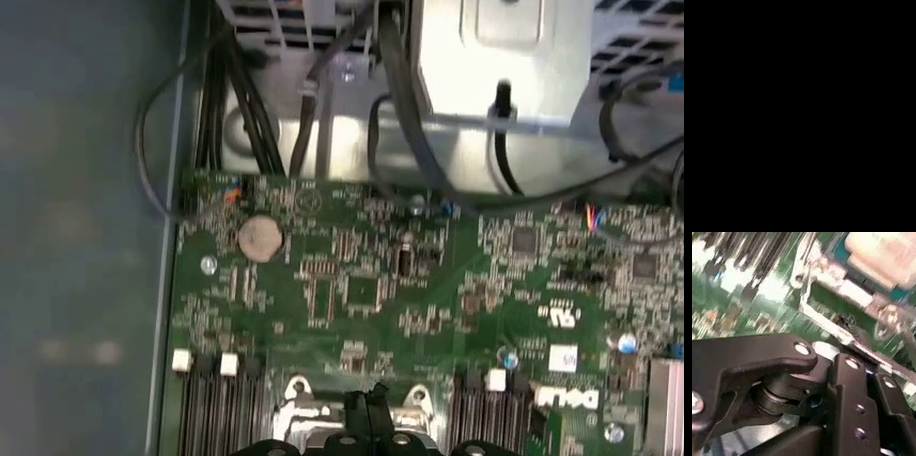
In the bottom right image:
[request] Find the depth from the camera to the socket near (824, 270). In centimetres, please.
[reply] 17.5 cm
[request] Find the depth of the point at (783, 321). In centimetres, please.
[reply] 19.6 cm
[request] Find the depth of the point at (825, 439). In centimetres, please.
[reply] 8.5 cm
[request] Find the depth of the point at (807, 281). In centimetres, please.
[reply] 18.2 cm
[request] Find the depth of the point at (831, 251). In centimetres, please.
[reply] 17.1 cm
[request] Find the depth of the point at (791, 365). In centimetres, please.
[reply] 11.3 cm
